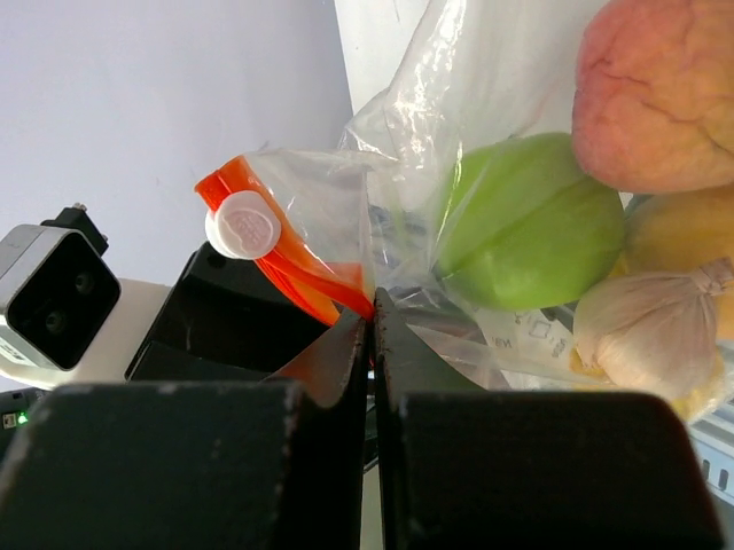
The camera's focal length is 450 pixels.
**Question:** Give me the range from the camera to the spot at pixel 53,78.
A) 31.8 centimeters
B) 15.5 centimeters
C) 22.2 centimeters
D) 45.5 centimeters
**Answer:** D

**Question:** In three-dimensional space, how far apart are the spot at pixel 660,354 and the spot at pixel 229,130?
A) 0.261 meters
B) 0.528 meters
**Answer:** B

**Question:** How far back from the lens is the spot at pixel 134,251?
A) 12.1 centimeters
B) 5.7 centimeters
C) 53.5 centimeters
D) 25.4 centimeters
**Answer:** C

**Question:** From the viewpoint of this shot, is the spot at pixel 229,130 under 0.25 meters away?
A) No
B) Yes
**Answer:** A

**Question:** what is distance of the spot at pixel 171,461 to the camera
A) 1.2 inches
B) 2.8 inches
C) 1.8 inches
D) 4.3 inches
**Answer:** A

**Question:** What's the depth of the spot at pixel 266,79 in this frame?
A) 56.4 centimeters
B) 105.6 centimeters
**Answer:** A

